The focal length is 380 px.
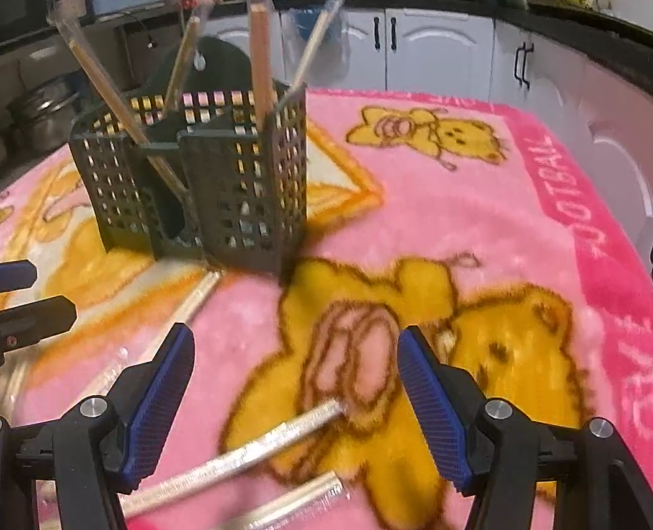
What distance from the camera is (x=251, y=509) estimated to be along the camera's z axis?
14.9cm

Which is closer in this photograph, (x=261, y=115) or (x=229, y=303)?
(x=261, y=115)

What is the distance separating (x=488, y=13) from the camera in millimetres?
1057

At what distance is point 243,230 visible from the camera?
0.252m

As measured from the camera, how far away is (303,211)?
296 mm

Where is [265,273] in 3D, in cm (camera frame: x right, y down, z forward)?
(-4.4, 0.7, 27.2)

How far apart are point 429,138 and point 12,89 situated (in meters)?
1.416

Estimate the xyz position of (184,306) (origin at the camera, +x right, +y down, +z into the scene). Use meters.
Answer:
(-0.096, 0.029, 0.245)

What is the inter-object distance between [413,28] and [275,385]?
137.7cm

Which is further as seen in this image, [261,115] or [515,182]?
[515,182]

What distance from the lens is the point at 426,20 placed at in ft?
3.726

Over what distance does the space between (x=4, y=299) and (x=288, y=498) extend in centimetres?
29.5

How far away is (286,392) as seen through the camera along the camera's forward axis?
0.660ft

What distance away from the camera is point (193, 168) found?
22.8 centimetres

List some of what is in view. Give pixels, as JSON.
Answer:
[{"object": "blanket", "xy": [547, 215]}]

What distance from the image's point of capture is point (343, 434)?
0.592 feet

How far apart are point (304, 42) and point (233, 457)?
1.473 m

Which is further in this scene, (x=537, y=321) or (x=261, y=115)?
(x=537, y=321)
